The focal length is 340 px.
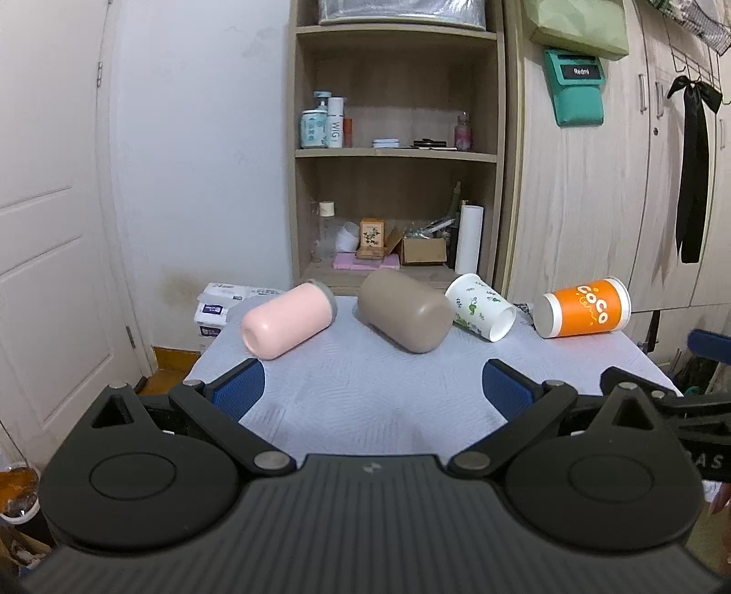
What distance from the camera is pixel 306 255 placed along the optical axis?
0.87m

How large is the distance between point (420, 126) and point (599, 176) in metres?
0.53

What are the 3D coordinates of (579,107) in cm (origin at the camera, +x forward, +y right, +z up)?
(54.2, 43.8, 36.1)

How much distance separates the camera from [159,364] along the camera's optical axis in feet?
4.43

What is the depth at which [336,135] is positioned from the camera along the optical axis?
2.380 ft

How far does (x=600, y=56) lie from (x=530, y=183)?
347 mm

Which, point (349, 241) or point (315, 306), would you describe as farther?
point (349, 241)

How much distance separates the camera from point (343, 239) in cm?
94.7

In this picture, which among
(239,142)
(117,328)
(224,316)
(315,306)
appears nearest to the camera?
(315,306)

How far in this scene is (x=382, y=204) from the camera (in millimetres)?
1011

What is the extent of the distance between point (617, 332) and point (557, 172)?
382 millimetres

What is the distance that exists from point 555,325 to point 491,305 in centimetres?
9.3

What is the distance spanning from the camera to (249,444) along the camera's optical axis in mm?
64

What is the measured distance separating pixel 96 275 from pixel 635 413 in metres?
1.43

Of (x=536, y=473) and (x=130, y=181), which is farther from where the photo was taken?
(x=130, y=181)

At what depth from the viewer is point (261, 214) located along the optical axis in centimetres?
109.7

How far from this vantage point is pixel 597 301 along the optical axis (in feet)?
1.24

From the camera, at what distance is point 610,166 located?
606 mm

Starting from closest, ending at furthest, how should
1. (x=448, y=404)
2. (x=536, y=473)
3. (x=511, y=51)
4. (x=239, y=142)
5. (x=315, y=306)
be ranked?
(x=536, y=473), (x=448, y=404), (x=315, y=306), (x=511, y=51), (x=239, y=142)

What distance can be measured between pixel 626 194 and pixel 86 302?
1.70 m

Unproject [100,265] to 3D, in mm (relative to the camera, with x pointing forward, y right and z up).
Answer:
(990, -1037, 55)

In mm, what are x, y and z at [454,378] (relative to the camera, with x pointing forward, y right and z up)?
(337, 88, -103)

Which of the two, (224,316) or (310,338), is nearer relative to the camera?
(310,338)
